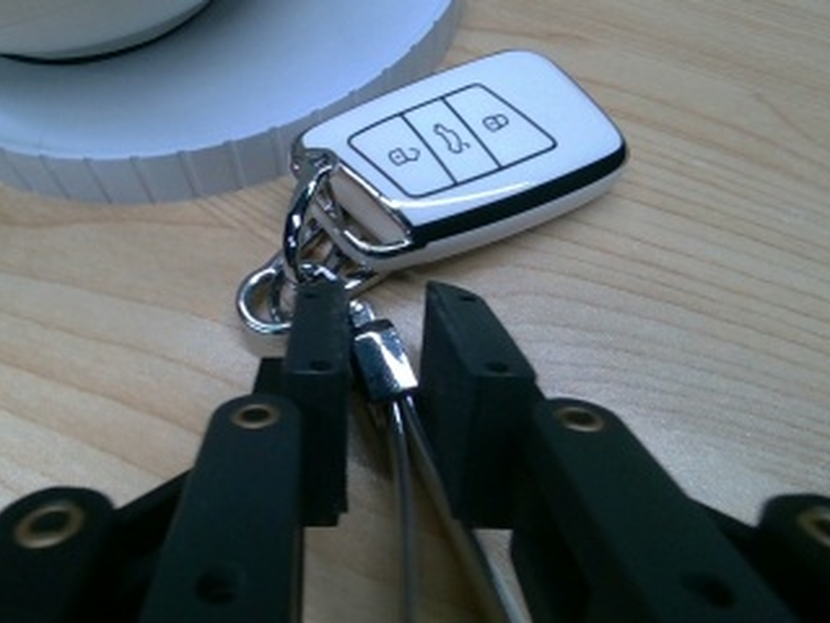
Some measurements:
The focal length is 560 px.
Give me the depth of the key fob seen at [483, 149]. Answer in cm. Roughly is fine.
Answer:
12 cm
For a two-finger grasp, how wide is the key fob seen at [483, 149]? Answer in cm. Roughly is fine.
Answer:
4 cm
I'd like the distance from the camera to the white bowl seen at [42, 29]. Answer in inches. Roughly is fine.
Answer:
4 in
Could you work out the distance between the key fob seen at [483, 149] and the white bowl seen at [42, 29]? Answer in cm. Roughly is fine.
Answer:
9 cm
